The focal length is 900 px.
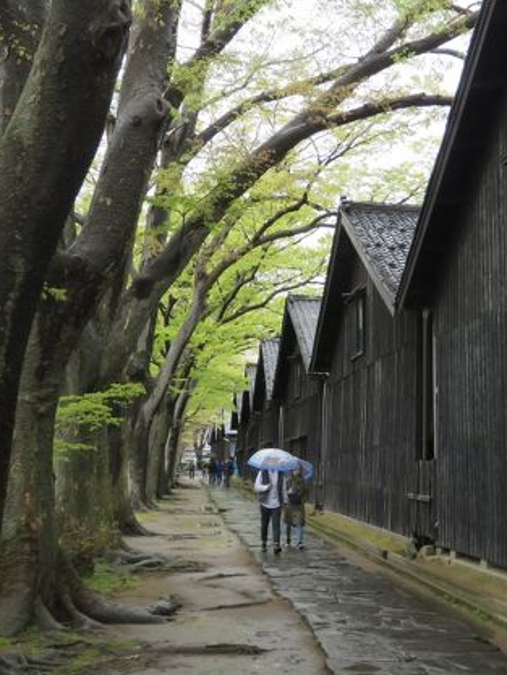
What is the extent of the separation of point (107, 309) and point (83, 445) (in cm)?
208

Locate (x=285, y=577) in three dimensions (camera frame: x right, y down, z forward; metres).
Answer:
(0.52, 3.65, 14.27)

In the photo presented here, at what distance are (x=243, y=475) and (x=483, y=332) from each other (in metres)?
44.6

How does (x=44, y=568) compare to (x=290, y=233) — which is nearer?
(x=44, y=568)

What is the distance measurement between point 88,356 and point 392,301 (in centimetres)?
573

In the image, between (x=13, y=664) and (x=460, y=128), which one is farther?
(x=460, y=128)

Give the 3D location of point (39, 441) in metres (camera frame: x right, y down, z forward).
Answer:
(-2.08, 0.99, 9.02)

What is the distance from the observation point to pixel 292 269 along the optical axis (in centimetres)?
3310

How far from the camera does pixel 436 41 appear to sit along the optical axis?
13.6 meters

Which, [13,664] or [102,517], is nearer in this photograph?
[13,664]

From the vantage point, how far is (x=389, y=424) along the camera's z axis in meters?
17.7

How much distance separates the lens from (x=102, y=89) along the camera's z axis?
21.0 ft

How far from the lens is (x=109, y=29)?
20.6 feet

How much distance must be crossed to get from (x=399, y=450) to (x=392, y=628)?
7199 mm

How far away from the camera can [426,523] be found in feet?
47.6

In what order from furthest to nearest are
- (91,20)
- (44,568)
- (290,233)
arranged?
1. (290,233)
2. (44,568)
3. (91,20)

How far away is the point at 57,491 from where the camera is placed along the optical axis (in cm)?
1246

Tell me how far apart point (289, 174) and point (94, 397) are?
9.48 meters

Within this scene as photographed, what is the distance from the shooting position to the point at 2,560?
9.18 m

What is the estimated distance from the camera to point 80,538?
12624 mm

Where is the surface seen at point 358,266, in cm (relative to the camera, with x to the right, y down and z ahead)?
(252, -172, 2129)

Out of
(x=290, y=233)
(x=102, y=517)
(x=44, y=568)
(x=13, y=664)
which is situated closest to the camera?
(x=13, y=664)

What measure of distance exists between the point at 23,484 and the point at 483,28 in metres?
7.30
